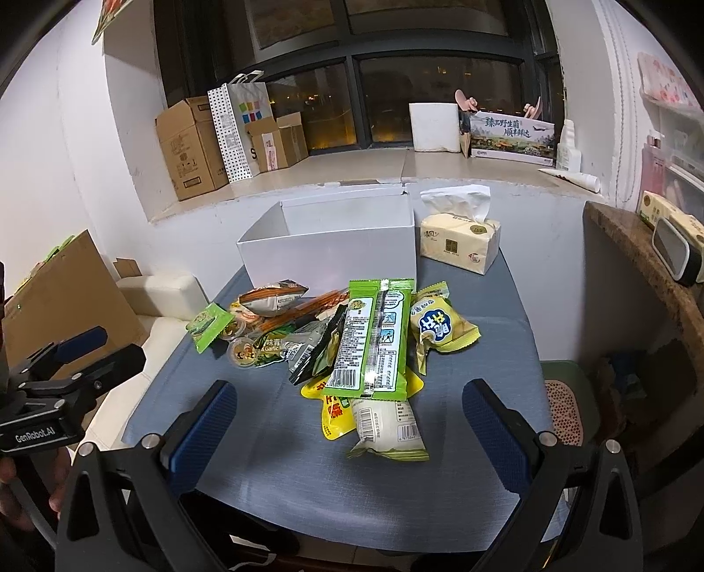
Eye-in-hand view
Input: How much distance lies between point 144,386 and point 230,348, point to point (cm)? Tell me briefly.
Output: From point 144,386 to point 230,348 it is 63.6 centimetres.
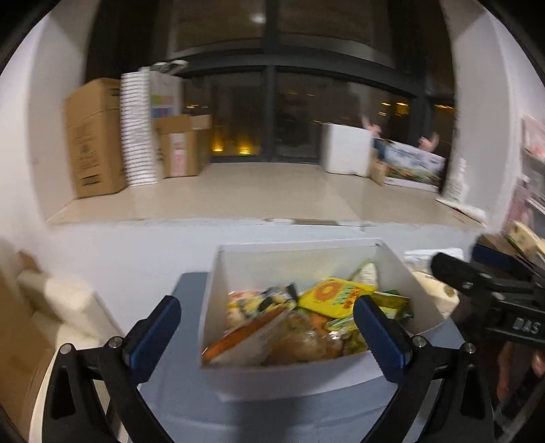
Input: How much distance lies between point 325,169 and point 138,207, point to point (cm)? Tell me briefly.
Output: From point 325,169 to point 138,207 it is 61.8 centimetres.
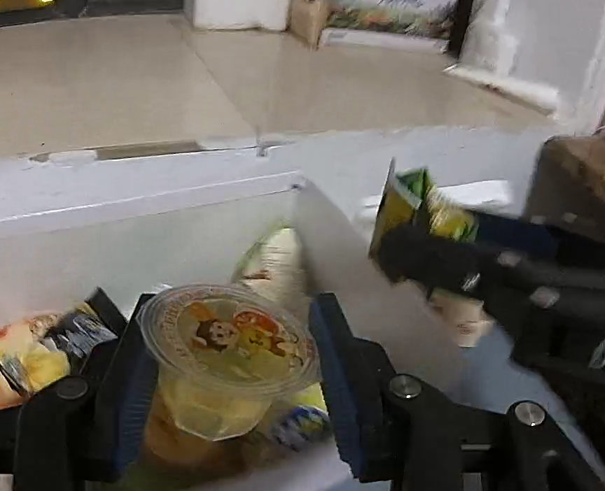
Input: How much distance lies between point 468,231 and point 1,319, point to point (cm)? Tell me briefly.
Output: From point 468,231 to point 1,319 it is 33.4 centimetres.
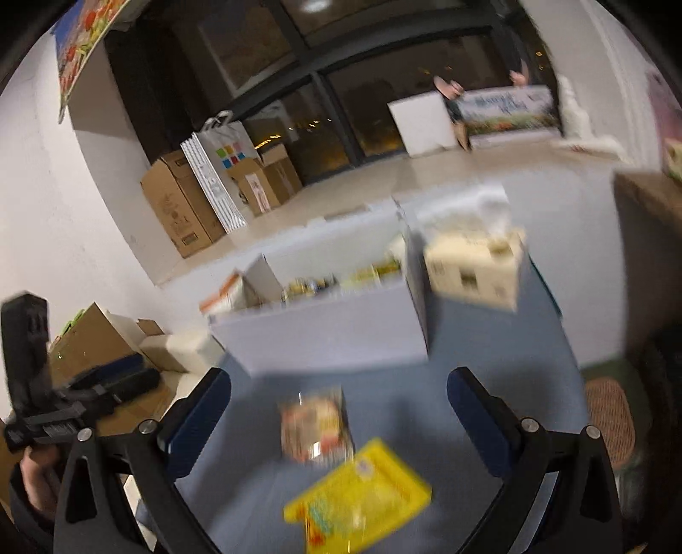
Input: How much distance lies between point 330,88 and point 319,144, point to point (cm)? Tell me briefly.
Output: From point 330,88 to point 319,144 it is 23.9 centimetres.
